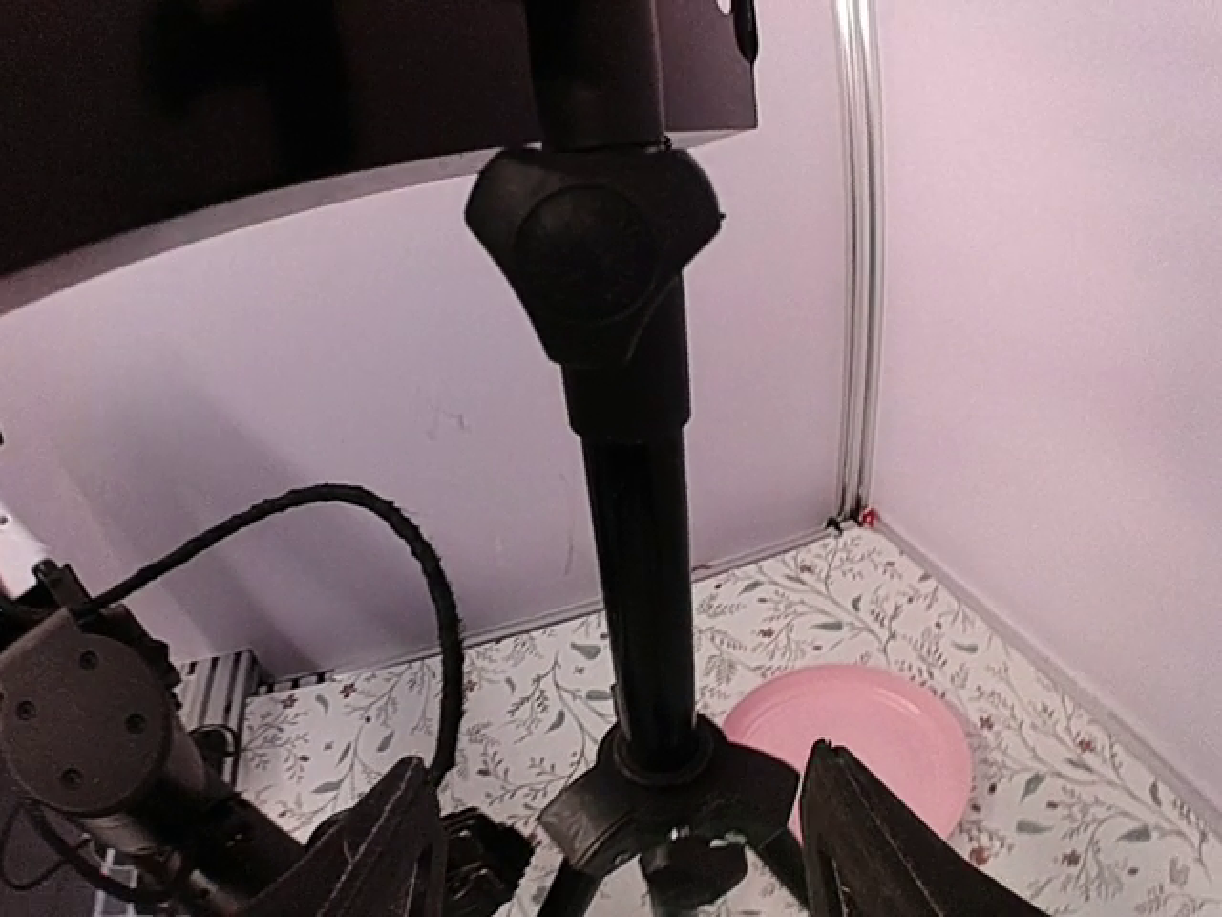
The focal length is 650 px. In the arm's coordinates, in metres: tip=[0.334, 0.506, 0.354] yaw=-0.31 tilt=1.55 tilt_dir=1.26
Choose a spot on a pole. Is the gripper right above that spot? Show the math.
Pole: pixel (640, 574)
Going straight down, the gripper lands at: (622, 788)
Error right in the image ≈ 0.006 m
Error up in the image ≈ 0.039 m
Image right, in the arm's axes = (cos(yaw), sin(yaw)) = (cos(-0.31), sin(-0.31)) = (0.952, -0.305)
Image up, in the arm's axes = (-sin(yaw), cos(yaw)) = (0.305, 0.952)
Move = error right × image right + error up × image up = 0.006 × (0.952, -0.305) + 0.039 × (0.305, 0.952) = (0.018, 0.035) m
New position = tip + move = (0.334, 0.506) + (0.018, 0.035) = (0.352, 0.541) m
Length of the move = √(0.018² + 0.035²) = 0.039 m
Lined up (within 0.02 m)? 0.039 ≥ 0.02, so no
